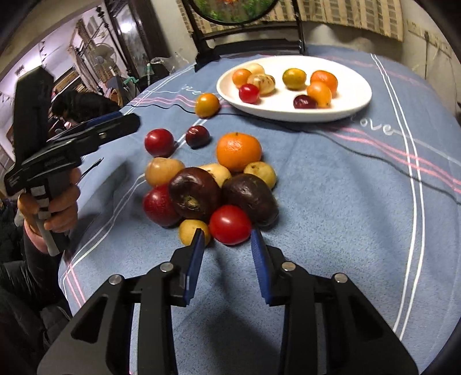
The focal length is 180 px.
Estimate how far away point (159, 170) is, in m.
0.167
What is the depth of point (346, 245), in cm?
10.6
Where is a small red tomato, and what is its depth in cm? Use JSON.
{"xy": [230, 225], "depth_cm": 12.3}
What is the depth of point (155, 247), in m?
0.151
